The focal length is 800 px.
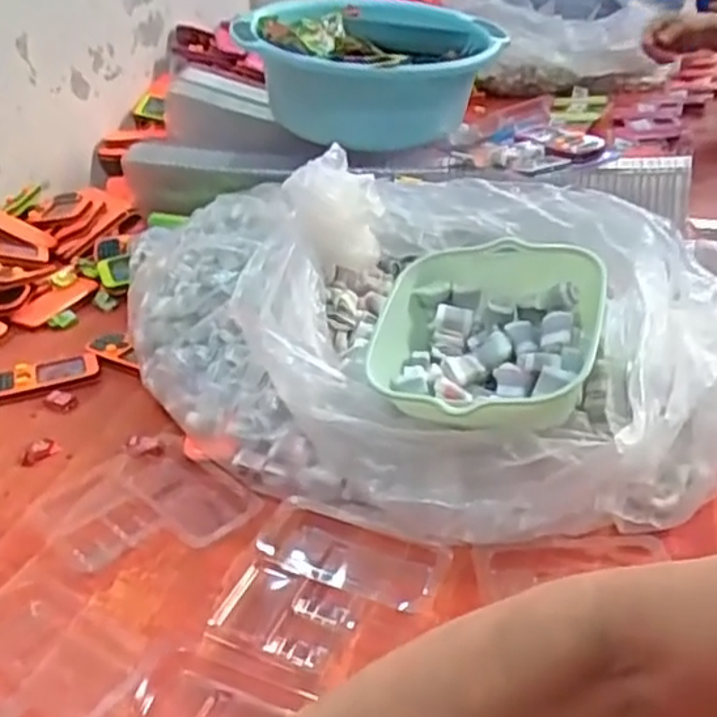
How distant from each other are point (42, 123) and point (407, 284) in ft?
2.292

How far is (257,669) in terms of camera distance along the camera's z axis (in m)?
0.459

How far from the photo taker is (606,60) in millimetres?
1640

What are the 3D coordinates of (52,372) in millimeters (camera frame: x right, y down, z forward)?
(-291, 13, 756)

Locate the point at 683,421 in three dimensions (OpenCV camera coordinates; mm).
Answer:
(212, 41, 521)

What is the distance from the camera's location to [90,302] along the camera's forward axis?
89.6 cm

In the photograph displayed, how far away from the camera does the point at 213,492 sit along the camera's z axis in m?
0.608

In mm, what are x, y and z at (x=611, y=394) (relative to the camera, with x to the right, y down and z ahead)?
(183, 26, 579)

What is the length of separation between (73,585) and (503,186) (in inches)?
19.11

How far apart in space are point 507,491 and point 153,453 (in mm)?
297

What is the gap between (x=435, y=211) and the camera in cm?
72.3

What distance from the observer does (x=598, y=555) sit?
0.538 metres

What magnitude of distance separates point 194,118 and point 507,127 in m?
0.446

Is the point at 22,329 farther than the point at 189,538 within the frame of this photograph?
Yes

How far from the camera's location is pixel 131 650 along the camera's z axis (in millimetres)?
482

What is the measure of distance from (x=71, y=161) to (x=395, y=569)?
85.8cm

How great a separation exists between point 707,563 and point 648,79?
5.219ft

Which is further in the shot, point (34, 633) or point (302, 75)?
point (302, 75)

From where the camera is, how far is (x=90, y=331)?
0.859 metres

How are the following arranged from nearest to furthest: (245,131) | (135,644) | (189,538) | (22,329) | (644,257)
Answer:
(135,644) → (189,538) → (644,257) → (22,329) → (245,131)

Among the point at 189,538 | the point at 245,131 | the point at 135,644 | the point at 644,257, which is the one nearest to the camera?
the point at 135,644

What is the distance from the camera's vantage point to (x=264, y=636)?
47.8cm
